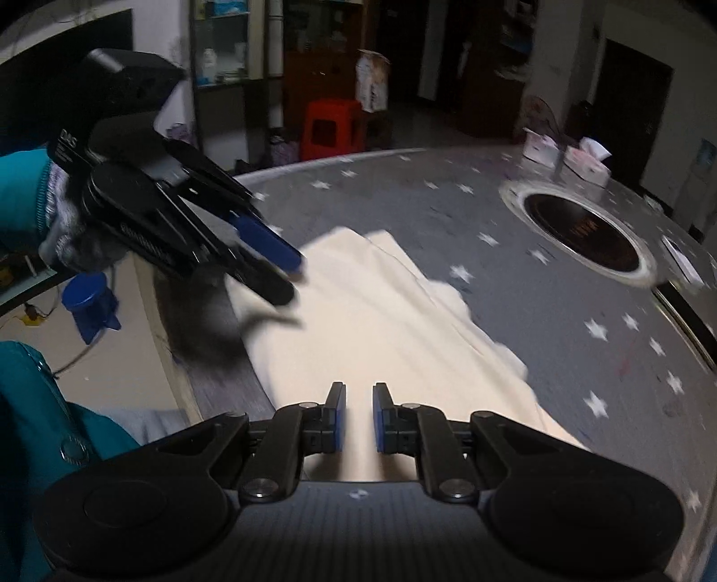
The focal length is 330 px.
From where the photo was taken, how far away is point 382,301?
0.854 ft

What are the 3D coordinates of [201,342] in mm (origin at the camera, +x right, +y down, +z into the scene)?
(-123, 26, 239)

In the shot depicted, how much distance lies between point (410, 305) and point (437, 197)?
25.8 centimetres

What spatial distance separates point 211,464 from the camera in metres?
0.061

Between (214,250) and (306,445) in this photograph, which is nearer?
(306,445)

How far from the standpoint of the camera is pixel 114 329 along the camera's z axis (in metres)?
1.043

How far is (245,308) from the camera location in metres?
0.251

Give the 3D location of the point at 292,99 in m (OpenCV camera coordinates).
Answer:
(-0.434, -1.381, 1.836)

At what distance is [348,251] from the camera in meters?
0.295

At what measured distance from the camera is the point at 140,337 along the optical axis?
3.404 feet

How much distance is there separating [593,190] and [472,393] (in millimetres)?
744

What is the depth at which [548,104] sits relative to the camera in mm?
3052

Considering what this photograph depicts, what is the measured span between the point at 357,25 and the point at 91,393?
2.738m

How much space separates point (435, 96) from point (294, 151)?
11.707 ft

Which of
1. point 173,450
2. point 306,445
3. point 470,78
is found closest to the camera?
point 173,450

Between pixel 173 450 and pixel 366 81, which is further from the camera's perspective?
pixel 366 81

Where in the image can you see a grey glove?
(68, 233)

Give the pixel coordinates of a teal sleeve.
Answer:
(23, 187)

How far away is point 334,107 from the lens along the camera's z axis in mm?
1778
